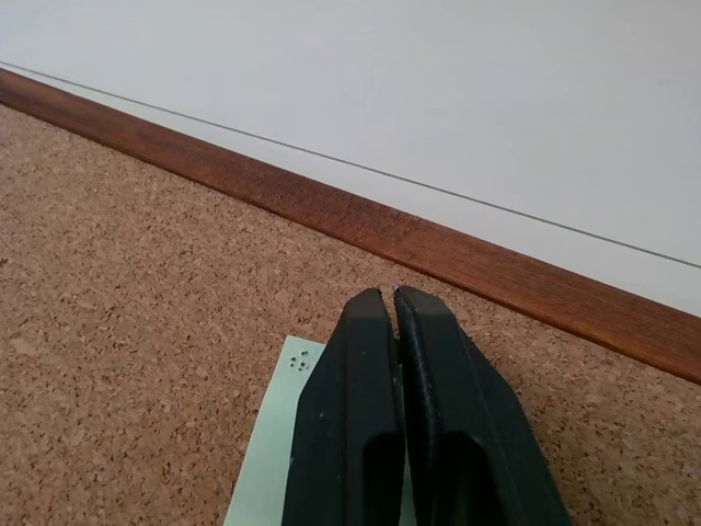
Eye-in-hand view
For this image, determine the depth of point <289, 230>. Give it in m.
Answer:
about 0.139m
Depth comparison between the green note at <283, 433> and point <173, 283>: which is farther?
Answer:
point <173, 283>
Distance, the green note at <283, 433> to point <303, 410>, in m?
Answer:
about 0.038m
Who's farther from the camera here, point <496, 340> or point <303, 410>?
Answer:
point <496, 340>
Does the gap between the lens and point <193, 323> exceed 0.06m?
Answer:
yep
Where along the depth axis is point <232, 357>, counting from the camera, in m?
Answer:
about 0.112m
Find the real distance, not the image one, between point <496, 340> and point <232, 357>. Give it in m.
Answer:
about 0.069m
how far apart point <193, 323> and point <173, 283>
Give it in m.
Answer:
about 0.016m
